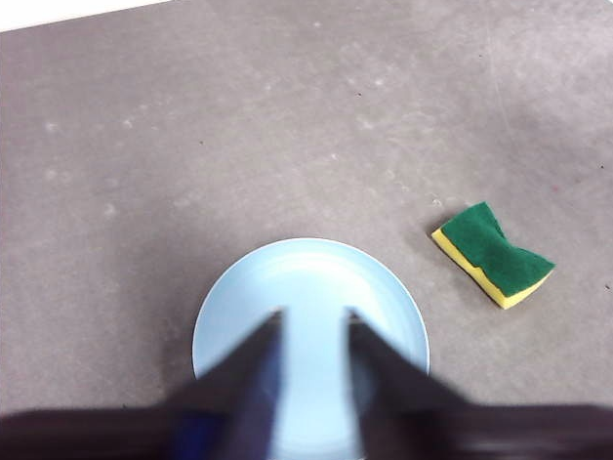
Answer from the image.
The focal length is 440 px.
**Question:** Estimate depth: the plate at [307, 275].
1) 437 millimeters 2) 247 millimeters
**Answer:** 1) 437 millimeters

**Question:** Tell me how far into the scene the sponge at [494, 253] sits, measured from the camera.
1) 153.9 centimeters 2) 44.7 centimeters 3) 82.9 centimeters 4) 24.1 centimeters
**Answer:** 2) 44.7 centimeters

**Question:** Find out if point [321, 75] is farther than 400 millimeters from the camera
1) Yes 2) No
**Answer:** 1) Yes

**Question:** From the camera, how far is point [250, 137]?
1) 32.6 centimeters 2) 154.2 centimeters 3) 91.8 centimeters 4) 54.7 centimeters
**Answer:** 4) 54.7 centimeters

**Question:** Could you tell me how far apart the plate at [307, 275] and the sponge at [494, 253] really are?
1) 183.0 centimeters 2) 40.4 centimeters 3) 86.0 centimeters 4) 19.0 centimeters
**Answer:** 4) 19.0 centimeters

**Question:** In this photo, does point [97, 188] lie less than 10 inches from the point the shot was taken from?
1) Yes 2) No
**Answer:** 2) No

